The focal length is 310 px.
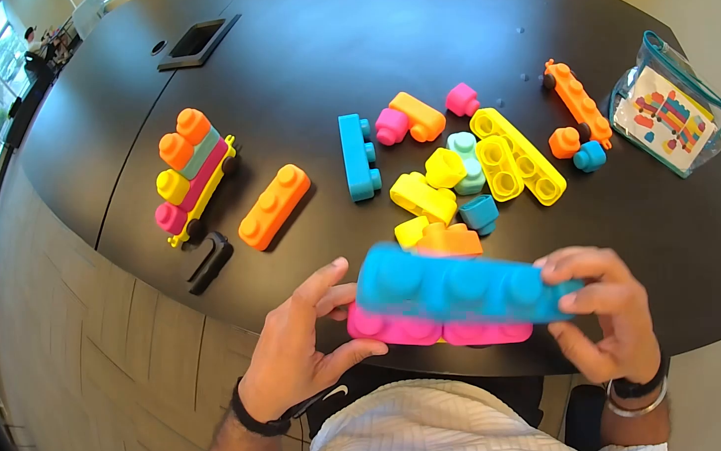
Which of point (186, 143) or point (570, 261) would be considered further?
point (186, 143)

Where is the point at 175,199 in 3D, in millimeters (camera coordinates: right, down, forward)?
(-294, -34, 416)

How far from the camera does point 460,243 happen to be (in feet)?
1.158

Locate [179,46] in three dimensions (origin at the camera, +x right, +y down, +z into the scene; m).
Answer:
(-0.561, -0.497, 0.666)

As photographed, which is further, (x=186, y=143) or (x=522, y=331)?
(x=186, y=143)

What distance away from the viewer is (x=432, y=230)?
0.354 m

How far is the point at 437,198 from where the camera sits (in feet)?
1.318

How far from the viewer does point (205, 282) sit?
1.430 feet

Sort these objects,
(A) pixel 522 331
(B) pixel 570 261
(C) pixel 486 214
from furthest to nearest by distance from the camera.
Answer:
(C) pixel 486 214 > (A) pixel 522 331 > (B) pixel 570 261

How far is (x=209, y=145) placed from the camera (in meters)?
0.428

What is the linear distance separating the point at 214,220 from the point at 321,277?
0.337 metres

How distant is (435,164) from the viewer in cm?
39.1

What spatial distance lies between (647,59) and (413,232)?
21.18 inches

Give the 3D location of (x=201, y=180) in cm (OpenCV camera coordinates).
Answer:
(-26.2, -6.7, 44.7)

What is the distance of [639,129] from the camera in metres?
0.380

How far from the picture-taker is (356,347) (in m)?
0.263

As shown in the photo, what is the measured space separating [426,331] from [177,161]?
0.402m

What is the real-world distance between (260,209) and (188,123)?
0.557 feet

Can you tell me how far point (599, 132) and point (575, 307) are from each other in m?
0.413

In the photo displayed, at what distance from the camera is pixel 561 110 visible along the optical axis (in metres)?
0.447

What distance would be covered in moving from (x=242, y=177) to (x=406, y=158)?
0.283 metres

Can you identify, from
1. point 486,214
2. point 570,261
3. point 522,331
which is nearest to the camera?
point 570,261
